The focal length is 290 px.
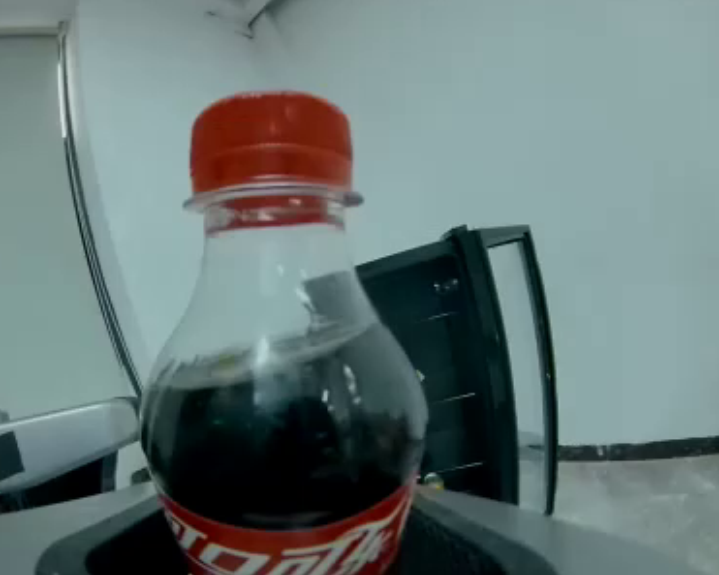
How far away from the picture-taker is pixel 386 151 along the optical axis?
1.337m

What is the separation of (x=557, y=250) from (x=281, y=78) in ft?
5.237

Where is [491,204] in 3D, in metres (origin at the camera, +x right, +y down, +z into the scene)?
(0.526, -0.338, 1.172)

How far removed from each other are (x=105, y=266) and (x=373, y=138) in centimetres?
123.1

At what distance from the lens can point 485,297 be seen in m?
0.614

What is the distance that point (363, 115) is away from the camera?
135.3cm

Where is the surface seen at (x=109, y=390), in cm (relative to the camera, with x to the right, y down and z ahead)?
(-83.5, 32.1, 71.8)

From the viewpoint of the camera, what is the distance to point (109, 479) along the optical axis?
0.109 meters

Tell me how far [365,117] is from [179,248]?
104.2cm

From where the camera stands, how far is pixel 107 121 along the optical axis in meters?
0.707

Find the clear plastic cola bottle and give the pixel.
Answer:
(281,434)

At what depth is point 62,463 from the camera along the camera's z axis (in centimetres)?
6.8

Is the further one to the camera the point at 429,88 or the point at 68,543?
the point at 429,88

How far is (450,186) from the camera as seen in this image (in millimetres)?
1236

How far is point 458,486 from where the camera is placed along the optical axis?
2.608ft

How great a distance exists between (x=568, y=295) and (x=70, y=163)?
1938 millimetres

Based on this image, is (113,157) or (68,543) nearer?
(68,543)

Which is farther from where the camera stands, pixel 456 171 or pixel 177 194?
pixel 456 171
